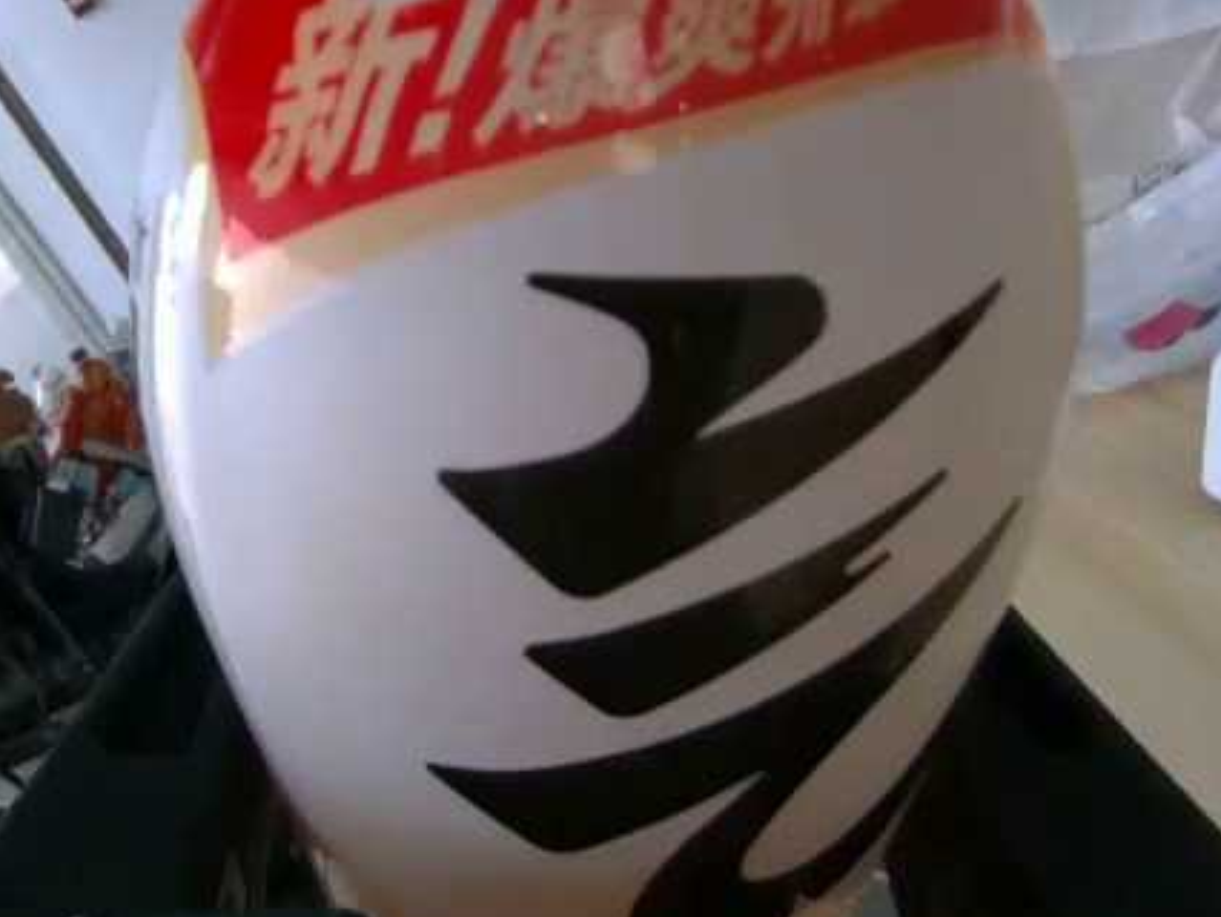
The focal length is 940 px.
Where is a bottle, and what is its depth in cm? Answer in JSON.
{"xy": [614, 253], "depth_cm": 5.3}
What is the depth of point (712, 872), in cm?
7.5
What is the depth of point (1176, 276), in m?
0.342
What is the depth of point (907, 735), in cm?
7.3
